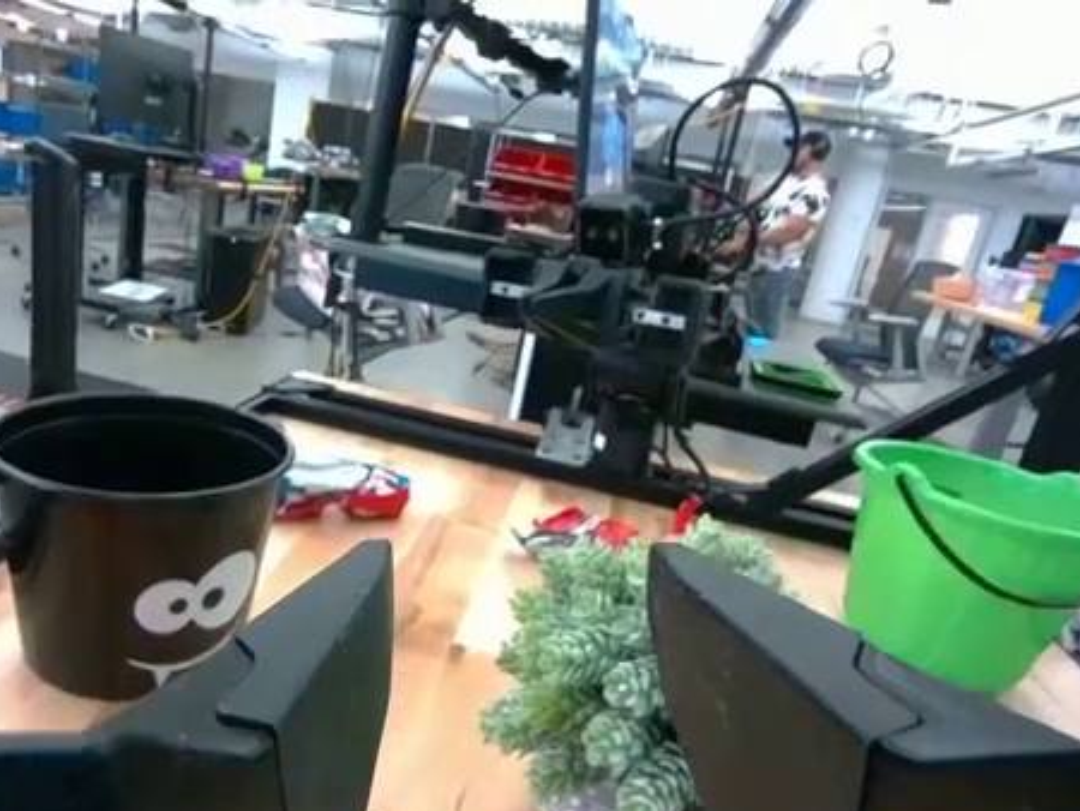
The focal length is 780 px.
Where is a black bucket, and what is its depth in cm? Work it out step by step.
Pixel: (135, 560)
Edge pixels: (8, 547), (262, 547)
Apparent span = 262 − 8 = 254 px
Physical span ≈ 11.2 cm
Distance = focal length × physical span ÷ apparent span = 780 × 11.2 ÷ 254 = 34.4 cm
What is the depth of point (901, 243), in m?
4.271
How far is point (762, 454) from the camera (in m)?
1.142
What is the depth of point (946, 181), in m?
4.174
